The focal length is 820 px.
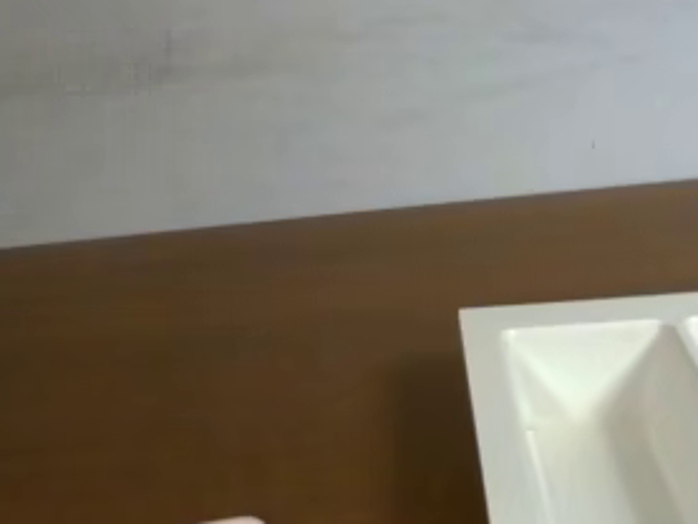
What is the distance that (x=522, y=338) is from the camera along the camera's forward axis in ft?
1.172

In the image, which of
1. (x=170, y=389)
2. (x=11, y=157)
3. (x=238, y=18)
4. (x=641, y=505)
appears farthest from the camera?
(x=11, y=157)

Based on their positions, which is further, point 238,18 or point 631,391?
point 238,18

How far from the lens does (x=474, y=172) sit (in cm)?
60.1

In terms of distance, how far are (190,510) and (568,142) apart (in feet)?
1.262

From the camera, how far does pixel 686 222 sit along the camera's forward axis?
1.770 feet

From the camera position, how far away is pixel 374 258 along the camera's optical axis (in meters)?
0.541

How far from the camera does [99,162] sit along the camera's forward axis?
1.956 feet

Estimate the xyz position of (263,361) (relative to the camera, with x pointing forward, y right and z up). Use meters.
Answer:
(0.444, -0.047, -0.055)

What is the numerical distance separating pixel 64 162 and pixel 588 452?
42.4cm

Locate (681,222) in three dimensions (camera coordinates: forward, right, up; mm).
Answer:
(541, 217, 25)

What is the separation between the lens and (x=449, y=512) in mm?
328

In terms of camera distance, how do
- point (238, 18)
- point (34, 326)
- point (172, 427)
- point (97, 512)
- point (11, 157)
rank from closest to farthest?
point (97, 512) < point (172, 427) < point (34, 326) < point (238, 18) < point (11, 157)

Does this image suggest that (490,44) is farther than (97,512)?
Yes

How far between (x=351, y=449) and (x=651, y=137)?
35.2 cm

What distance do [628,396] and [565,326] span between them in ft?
0.145

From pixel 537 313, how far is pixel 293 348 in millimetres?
145

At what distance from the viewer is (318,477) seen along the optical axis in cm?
35.5

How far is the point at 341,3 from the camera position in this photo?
1.809 ft

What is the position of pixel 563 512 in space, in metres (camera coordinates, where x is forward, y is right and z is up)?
(0.322, 0.086, -0.101)

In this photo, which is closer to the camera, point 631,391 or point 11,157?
point 631,391

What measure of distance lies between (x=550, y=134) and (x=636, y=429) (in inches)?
11.19

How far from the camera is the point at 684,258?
0.495m
